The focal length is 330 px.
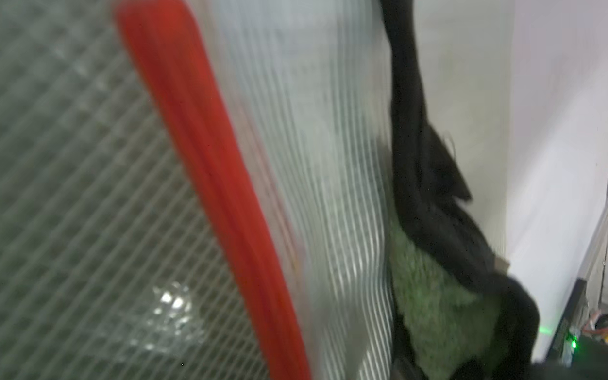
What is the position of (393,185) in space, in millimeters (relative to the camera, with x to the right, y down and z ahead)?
(28, -1, 96)

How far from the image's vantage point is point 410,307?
0.109 meters

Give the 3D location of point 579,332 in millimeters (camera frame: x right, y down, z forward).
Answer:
(340, 165, 350)

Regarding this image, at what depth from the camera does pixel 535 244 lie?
231 millimetres

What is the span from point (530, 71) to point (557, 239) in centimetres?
19.7

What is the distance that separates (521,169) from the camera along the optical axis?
0.597 feet

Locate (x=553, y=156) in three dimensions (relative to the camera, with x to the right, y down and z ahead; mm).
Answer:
(197, -25, 227)

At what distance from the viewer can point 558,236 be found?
0.910 ft

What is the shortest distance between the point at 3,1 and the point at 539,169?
25.9 centimetres

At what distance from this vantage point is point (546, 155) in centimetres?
21.2

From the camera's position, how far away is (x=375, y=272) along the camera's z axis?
0.333ft

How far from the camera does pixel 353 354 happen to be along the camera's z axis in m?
0.100

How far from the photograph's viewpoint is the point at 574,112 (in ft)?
0.811

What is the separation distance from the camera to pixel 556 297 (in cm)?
31.3
